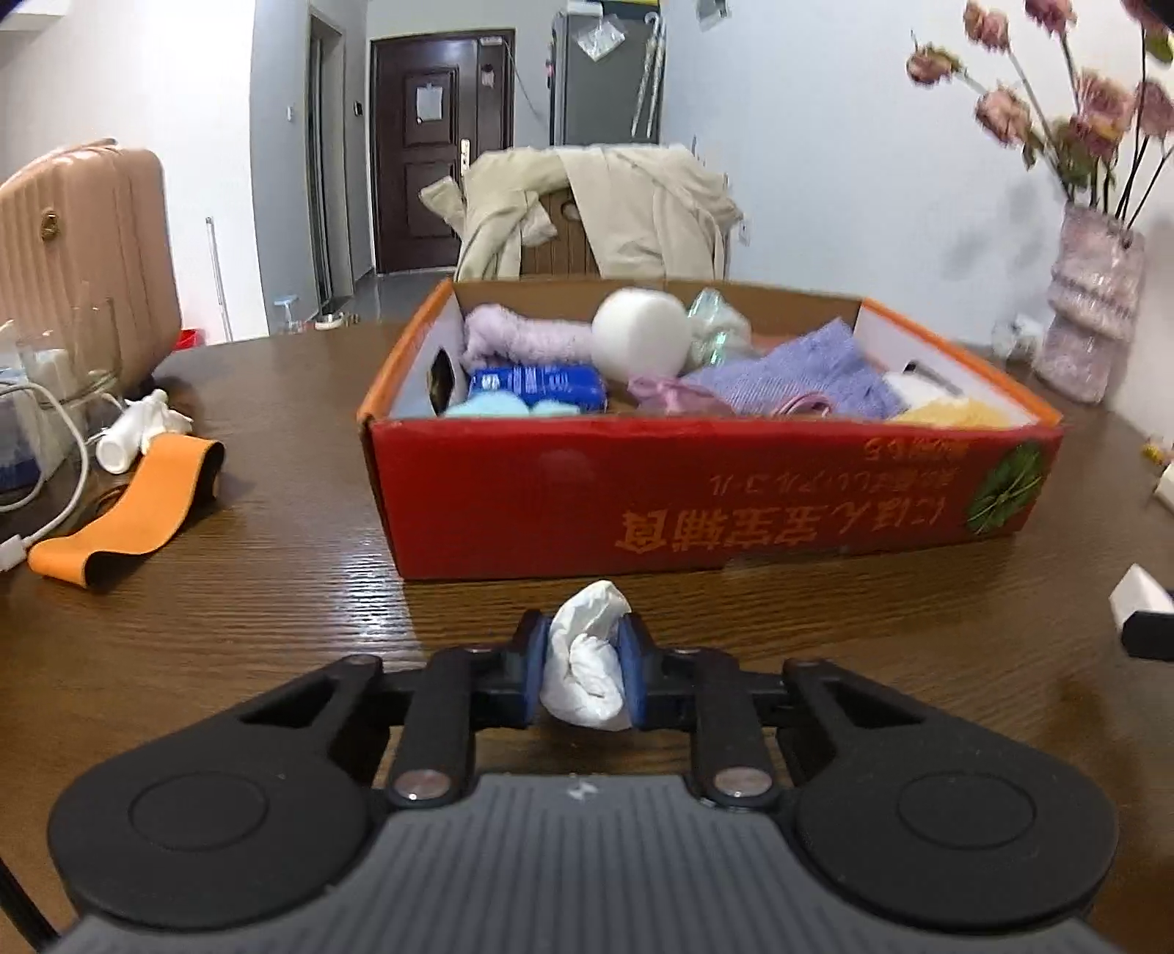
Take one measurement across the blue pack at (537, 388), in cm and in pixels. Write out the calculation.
Real span: about 7.7 cm
Edges: (468, 388), (605, 388)
Span in pixels = 605 - 468 = 137 px
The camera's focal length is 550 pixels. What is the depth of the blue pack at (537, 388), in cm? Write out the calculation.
Depth = focal length * real span / span in pixels = 550 * 7.7 / 137 = 30.9 cm
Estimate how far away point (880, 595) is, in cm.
20.5
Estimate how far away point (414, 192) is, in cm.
386.7
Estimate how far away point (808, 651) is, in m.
0.183
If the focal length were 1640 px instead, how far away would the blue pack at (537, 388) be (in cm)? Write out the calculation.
Depth = focal length * real span / span in pixels = 1640 * 7.7 / 137 = 92.2 cm
